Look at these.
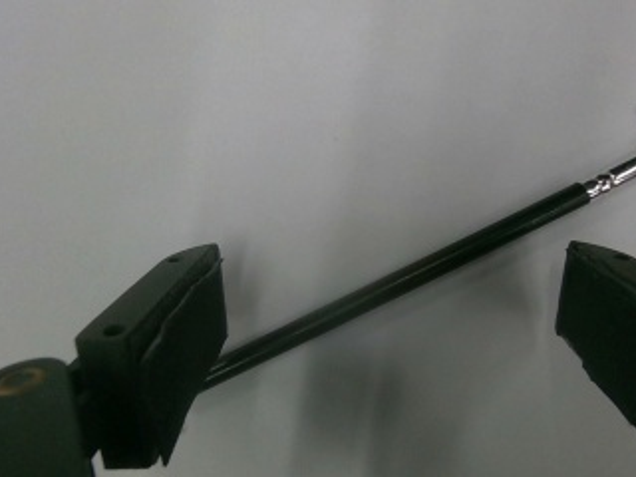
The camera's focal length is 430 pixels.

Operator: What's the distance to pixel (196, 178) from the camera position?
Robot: The depth is 10.9 cm.
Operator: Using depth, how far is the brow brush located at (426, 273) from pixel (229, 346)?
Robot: The distance is about 5.2 cm.
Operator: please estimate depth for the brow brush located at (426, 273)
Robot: I'd estimate 10.2 cm.
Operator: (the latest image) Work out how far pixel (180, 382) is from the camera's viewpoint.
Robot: Close to 7.2 cm.
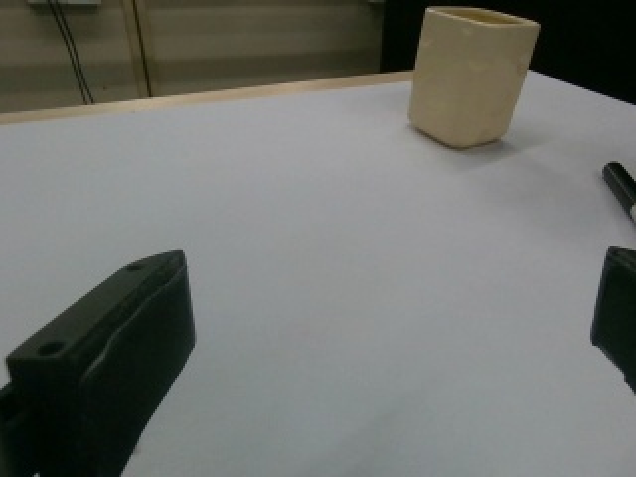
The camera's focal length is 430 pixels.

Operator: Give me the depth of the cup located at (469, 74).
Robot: It's 35.0 cm away.
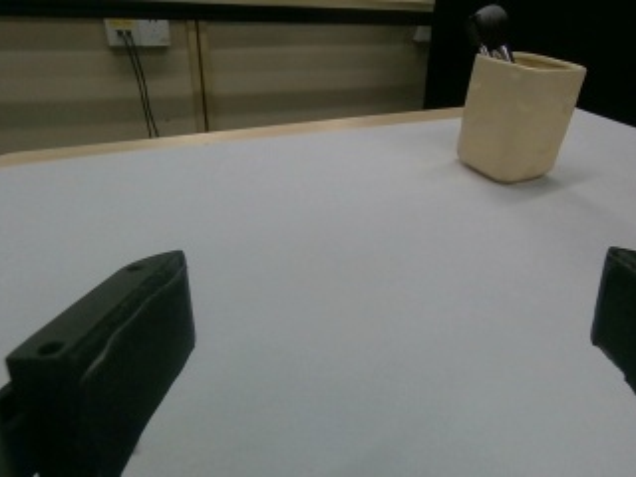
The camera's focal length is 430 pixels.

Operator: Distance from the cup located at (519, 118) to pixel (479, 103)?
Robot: It's about 4.4 cm.
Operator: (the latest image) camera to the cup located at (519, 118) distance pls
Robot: That's 37.0 cm.
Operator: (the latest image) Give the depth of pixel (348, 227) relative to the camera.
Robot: About 32.8 cm from the camera.
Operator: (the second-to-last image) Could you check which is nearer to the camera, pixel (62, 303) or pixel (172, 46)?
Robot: It's pixel (62, 303).
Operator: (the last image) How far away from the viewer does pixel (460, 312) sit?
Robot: It's about 25.1 cm away.
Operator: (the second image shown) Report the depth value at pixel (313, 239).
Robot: The depth is 26.8 cm.
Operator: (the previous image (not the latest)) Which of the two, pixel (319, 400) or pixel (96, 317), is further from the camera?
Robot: Looks like pixel (319, 400).
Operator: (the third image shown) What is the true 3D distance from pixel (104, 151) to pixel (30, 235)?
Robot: I'd say 20.5 cm.
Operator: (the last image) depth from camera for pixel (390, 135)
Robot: Its depth is about 51.1 cm.
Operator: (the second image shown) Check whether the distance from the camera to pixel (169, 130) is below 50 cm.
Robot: Yes
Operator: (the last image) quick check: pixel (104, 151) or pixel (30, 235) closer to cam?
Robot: It looks like pixel (30, 235) is nearer.
